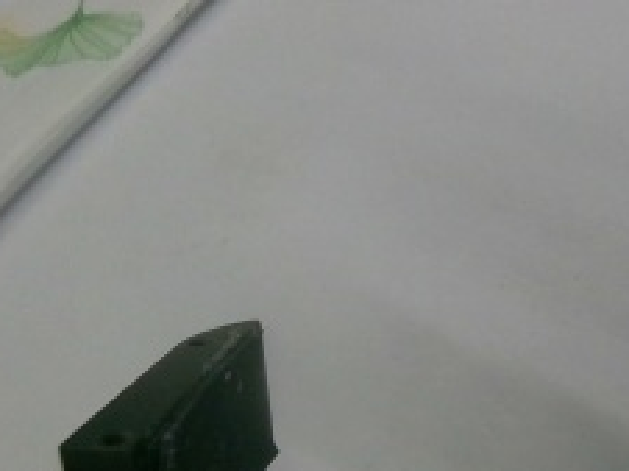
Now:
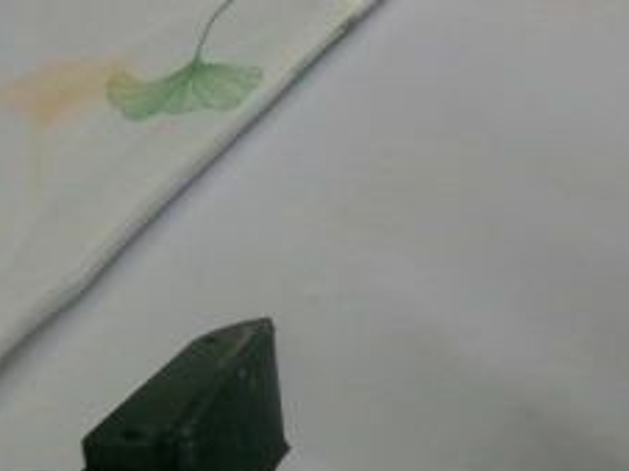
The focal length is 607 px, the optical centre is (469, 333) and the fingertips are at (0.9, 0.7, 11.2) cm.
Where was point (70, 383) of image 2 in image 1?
out of view
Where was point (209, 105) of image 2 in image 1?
[87, 55]
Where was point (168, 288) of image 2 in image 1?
[50, 244]
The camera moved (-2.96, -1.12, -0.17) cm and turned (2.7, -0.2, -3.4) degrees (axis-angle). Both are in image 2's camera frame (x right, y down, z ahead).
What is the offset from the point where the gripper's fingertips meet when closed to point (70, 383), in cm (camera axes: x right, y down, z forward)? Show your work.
Same point in image 1: out of view, so can't triangulate
Depth ≈ 15.7 cm
Right of the camera = (x − centre x) × depth / focal length = (70 − 469) × 15.7 / 607 = -10.3 cm
Down from the camera = (y − centre y) × depth / focal length = (383 − 333) × 15.7 / 607 = 1.3 cm
Offset = (right, down, depth) − fingertips = (-10.3, 1.3, 15.7) − (0.9, 0.7, 11.2) = (-11.2, 0.6, 4.5) cm
Would closing now pinch that exact spot? no
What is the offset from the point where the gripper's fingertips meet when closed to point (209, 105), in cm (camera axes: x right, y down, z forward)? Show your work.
Same point in image 1: (87, 55)
Lens distortion: small
With the camera's turn undone = (87, 55) rotated by (-2.7, 0.2, 3.4) degrees = (114, 68)
Shift in x = 114 − 209 = -95 px
Pixels from centre = 114 − 469 = -355 px
Depth = (focal length × move right − pixels from centre × move ahead) / shift = (607 × (-2.96) − (-355) × (-0.17)) / (-95) = (-1796.72 − 60.35) / (-95) = -1857.07 / (-95) = 19.5 cm
Right of the camera = (x − centre x) × depth / focal length = (209 − 469) × 19.5 / 607 = -8.4 cm
Down from the camera = (y − centre y) × depth / focal length = (105 − 333) × 19.5 / 607 = -7.3 cm
Offset = (right, down, depth) − fingertips = (-8.4, -7.3, 19.5) − (0.9, 0.7, 11.2) = (-9.3, -8.0, 8.3) cm
Would closing now pinch that exact spot? no
